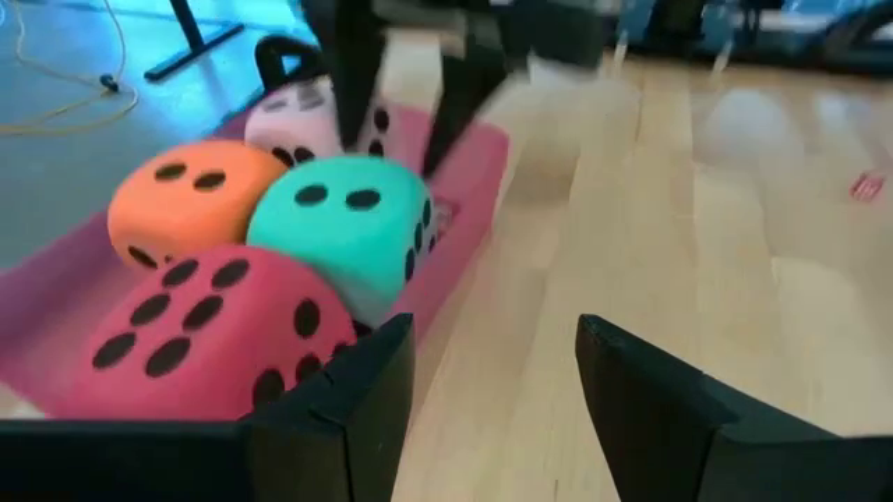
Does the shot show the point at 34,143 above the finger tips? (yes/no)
yes

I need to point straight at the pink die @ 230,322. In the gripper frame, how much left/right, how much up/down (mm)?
89 to the left / 22 down

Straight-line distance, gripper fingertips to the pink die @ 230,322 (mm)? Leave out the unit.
102

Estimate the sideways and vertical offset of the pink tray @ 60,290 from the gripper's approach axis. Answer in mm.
251 to the left / 58 down

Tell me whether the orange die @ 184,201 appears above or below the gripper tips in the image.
above

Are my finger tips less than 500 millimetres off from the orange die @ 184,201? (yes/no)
yes

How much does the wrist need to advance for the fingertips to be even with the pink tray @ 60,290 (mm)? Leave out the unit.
154

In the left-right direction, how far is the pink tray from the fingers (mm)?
251 to the left

